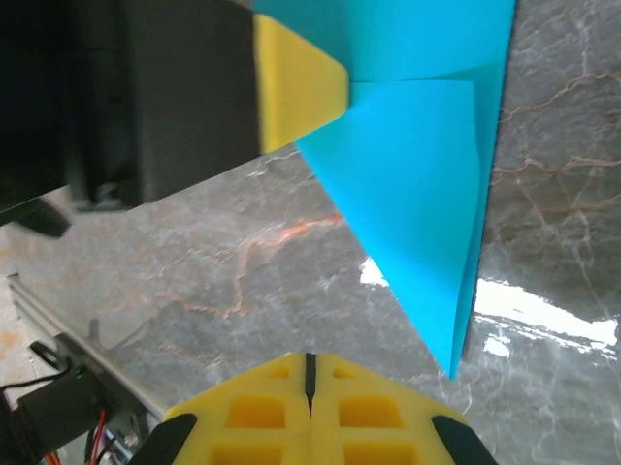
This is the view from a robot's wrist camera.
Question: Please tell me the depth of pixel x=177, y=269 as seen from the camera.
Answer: The estimated depth of pixel x=177, y=269 from the camera is 23.5 cm.

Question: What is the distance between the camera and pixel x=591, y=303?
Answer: The photo places pixel x=591, y=303 at a depth of 9.9 cm.

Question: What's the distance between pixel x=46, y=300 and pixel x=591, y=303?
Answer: The vector from pixel x=46, y=300 to pixel x=591, y=303 has a length of 55.9 cm.

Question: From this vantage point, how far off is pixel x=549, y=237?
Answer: From the viewpoint of this photo, pixel x=549, y=237 is 10.1 cm away.

